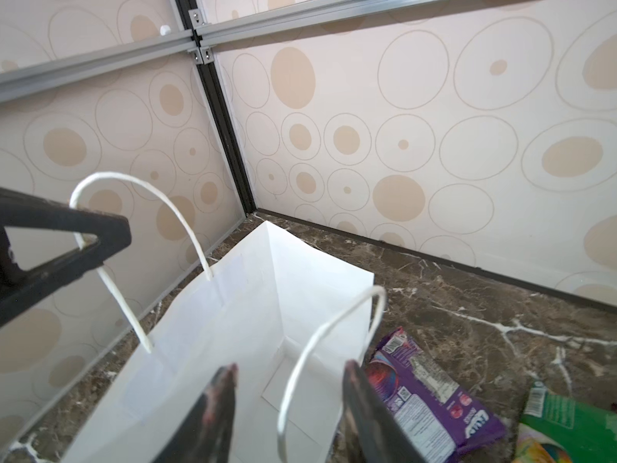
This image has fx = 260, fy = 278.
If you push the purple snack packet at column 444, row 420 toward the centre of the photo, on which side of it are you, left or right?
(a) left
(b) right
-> b
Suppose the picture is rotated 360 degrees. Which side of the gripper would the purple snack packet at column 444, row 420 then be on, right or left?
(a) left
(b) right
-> b
